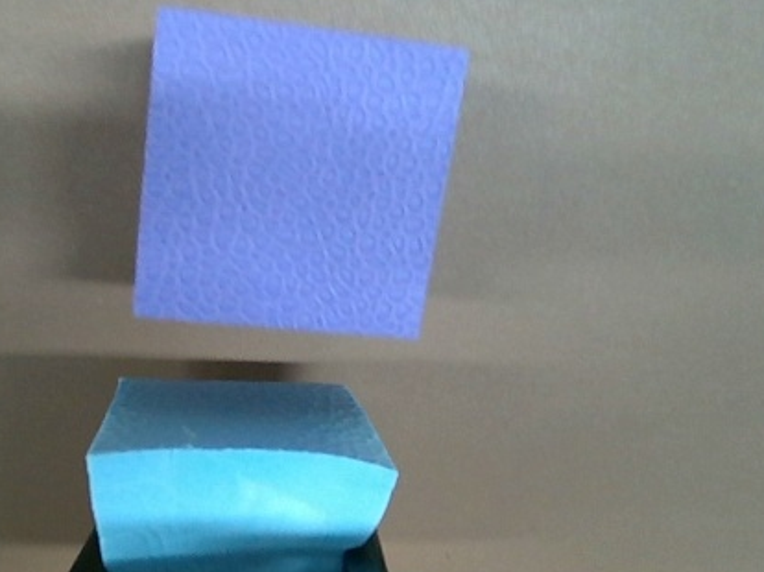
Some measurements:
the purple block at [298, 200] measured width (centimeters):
5
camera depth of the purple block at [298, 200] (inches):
5
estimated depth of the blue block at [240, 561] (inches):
5
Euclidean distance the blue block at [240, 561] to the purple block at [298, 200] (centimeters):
7
